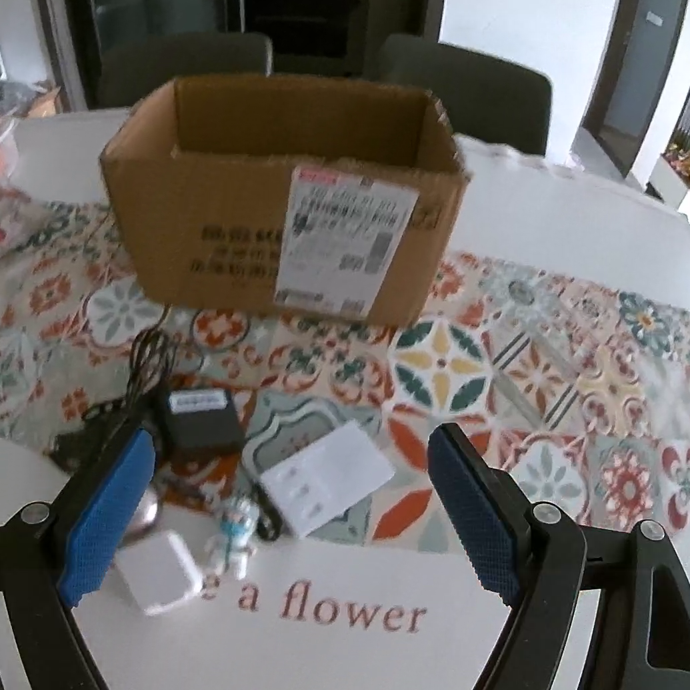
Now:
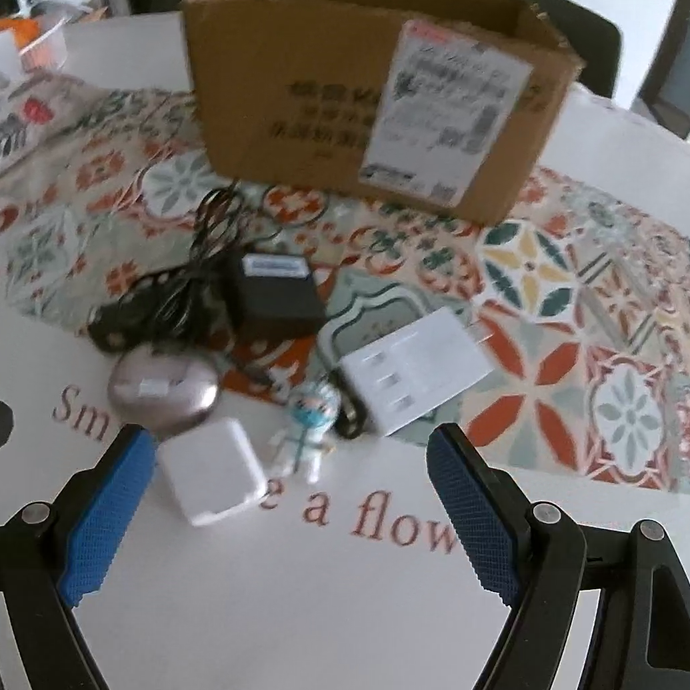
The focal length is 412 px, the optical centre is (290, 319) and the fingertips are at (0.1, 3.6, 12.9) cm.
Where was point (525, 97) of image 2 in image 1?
[414, 220]
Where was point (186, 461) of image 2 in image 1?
[137, 565]
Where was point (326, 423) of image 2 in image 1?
[247, 532]
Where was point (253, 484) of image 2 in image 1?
[191, 582]
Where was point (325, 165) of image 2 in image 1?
[242, 293]
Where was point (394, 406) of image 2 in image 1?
[306, 513]
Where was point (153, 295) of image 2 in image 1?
[100, 425]
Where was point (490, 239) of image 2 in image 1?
[403, 342]
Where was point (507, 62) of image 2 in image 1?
[394, 192]
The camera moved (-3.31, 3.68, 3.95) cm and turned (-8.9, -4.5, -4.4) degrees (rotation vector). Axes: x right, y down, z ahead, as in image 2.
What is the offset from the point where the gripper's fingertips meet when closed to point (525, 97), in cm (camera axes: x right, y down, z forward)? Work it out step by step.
In image 1: (414, 220)
Lens distortion: too large to triangulate
Estimated depth: about 18.3 cm
Right of the camera: about 13.5 cm
Down from the camera: about -12.8 cm
Offset = (right, down, depth) - fingertips = (13.5, -12.8, 18.3) - (0.1, 3.6, 12.9) = (13.4, -16.4, 5.4) cm
Between the fingers? no
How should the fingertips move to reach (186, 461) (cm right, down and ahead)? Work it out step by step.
In image 1: (137, 565)
Lens distortion: too large to triangulate
Estimated depth: about 18.1 cm
Right of the camera: about -4.9 cm
Down from the camera: about 6.7 cm
Offset = (right, down, depth) - fingertips = (-4.9, 6.7, 18.1) - (0.1, 3.6, 12.9) = (-5.0, 3.1, 5.2) cm
Between the fingers? no
